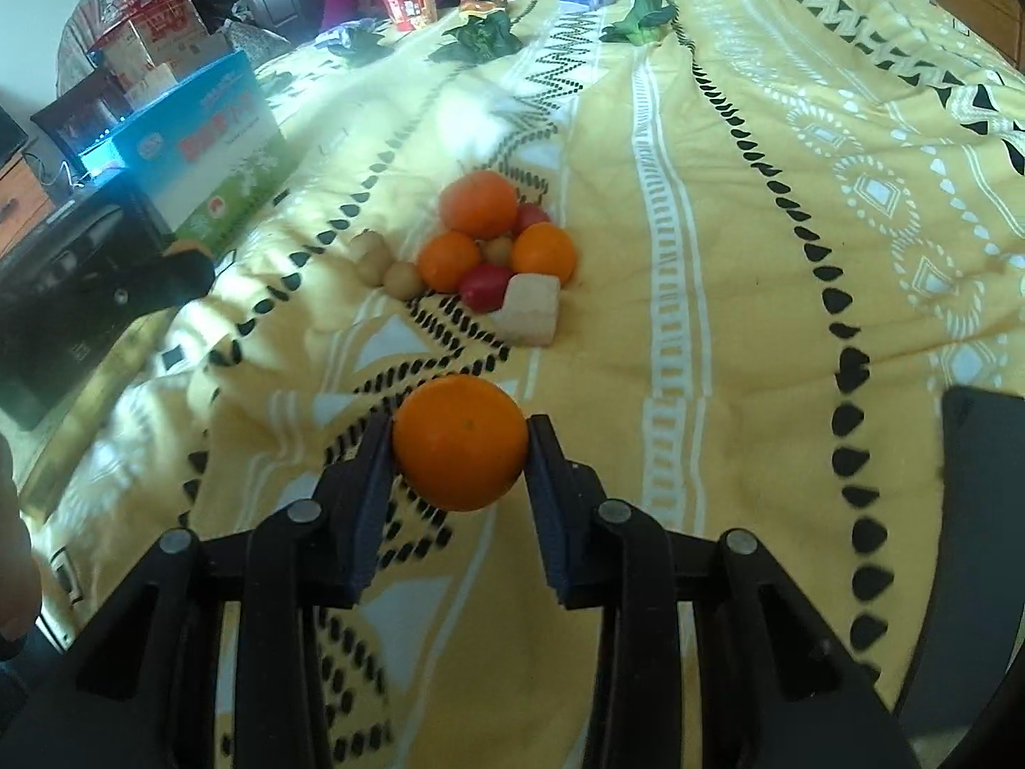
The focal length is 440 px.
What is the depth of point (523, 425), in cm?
11.0
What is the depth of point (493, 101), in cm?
38.3
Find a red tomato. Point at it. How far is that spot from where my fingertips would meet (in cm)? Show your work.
Where the fingertips would meet: pixel (456, 445), depth ~ 12.9 cm
Red tomato: pixel (485, 286), depth ~ 22.4 cm
Forward = object depth - fingertip depth = 22.4 - 12.9 = 9.5 cm
Right of the fingertips ~ 1.6 cm
Down from the fingertips ~ -5.7 cm
Distance = sqrt(forward**2 + right**2 + down**2) = sqrt(9.5**2 + 1.6**2 + (-5.7)**2) = 11.2 cm
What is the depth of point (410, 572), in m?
0.138
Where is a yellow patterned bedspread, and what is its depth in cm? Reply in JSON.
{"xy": [787, 194], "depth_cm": 21.1}
